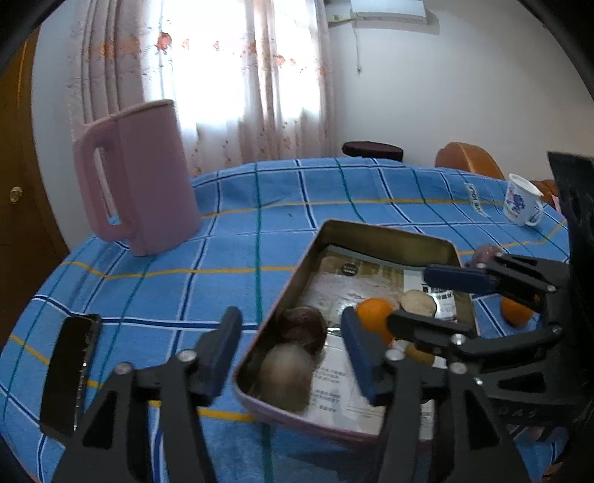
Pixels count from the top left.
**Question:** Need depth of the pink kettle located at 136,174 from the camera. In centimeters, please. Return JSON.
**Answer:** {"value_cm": 23.1}

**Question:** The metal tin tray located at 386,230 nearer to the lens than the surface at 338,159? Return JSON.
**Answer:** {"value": true}

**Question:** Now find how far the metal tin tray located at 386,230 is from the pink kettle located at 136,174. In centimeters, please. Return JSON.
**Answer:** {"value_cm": 31.1}

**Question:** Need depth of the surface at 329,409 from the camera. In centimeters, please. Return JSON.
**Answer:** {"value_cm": 12.4}

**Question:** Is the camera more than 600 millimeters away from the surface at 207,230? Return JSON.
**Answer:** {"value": false}

